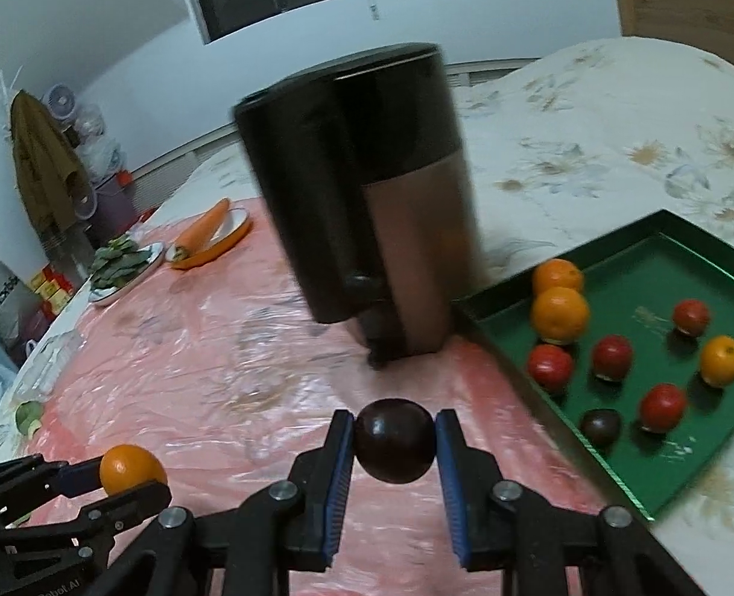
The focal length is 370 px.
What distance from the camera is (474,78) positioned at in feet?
5.588

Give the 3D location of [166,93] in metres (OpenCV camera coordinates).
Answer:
(-1.192, -1.217, 1.706)

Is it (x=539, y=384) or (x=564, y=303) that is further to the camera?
(x=564, y=303)

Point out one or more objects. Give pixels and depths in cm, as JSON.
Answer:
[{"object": "dark purple plum", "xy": [395, 439], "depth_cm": 10.6}]

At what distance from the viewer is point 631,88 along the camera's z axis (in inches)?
21.61

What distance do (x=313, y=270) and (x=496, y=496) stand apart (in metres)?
0.162

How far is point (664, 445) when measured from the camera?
166 millimetres

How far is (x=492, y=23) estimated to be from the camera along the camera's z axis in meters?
1.480

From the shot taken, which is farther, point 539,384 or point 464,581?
point 539,384

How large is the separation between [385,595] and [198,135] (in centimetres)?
231.8

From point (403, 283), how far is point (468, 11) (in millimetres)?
1965

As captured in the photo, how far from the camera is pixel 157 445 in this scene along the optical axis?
10.61 inches

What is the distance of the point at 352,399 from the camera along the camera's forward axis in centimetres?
27.3

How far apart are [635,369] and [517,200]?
297 mm

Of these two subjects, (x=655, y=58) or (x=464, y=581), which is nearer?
(x=464, y=581)

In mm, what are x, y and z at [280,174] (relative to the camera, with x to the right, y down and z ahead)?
(-44, -62, 176)

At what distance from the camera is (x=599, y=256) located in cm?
32.0

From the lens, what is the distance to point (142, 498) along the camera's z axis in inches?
5.54
